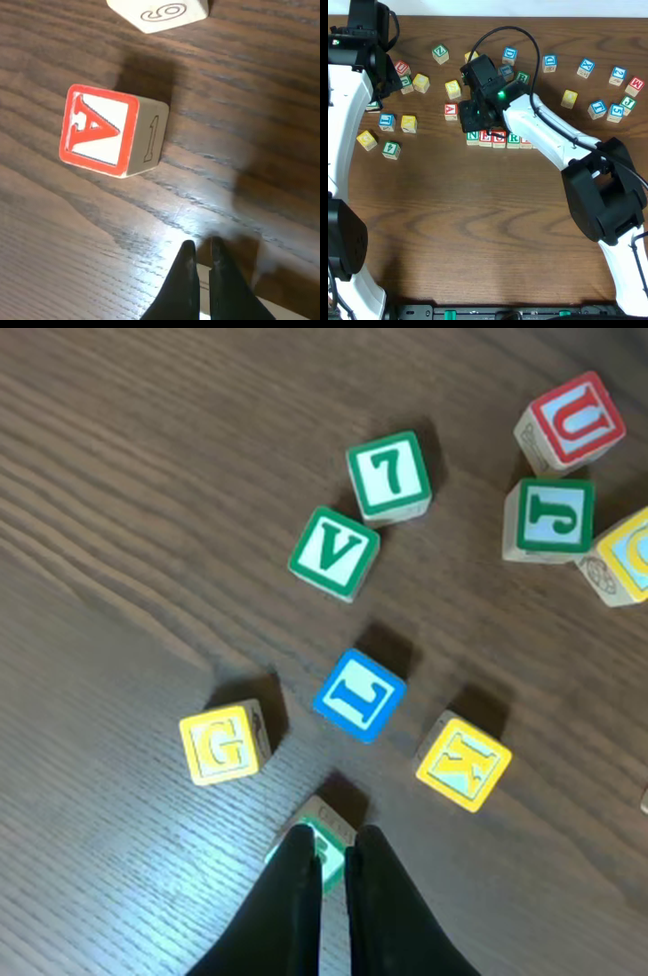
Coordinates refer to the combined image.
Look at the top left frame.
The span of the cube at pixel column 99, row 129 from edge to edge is 4.0 centimetres.
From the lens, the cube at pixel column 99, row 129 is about 10.3 centimetres away.
